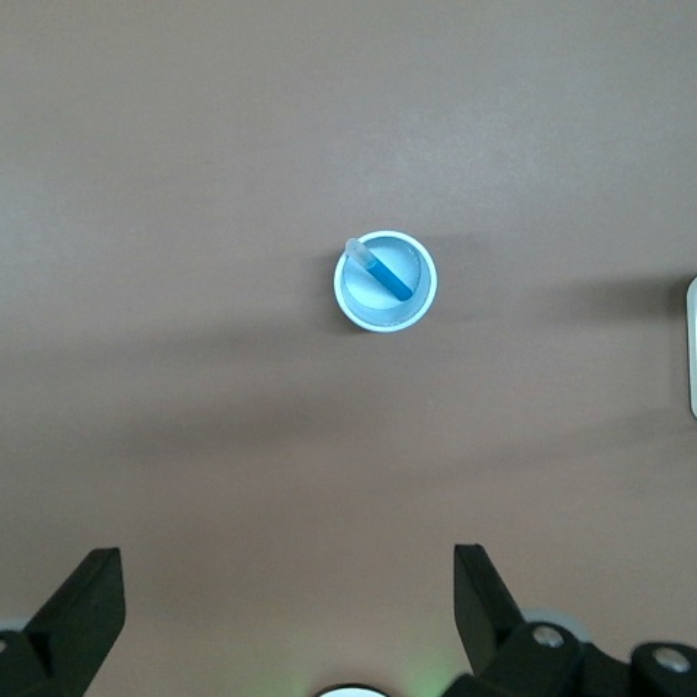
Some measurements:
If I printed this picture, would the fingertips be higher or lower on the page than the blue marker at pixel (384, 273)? lower
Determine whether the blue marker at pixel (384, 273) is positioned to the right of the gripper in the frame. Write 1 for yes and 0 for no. 1
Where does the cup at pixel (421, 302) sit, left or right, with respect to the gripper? right
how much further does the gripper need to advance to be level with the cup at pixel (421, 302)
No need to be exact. about 14 in
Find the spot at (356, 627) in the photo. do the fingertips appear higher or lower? higher
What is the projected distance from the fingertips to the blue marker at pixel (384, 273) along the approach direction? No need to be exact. about 16 in
